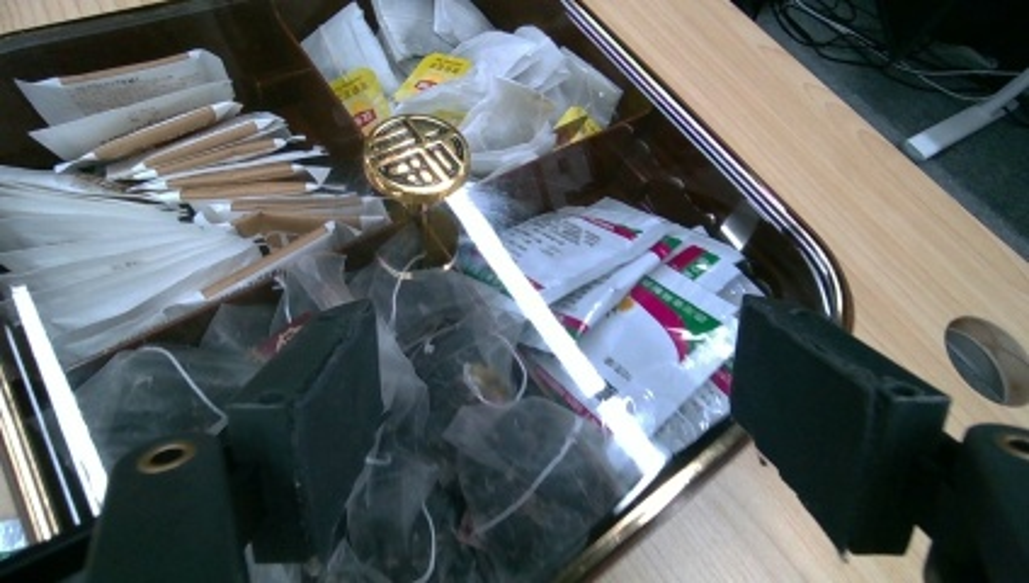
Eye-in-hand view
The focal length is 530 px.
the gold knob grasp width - 31 mm
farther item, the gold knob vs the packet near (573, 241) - The packet
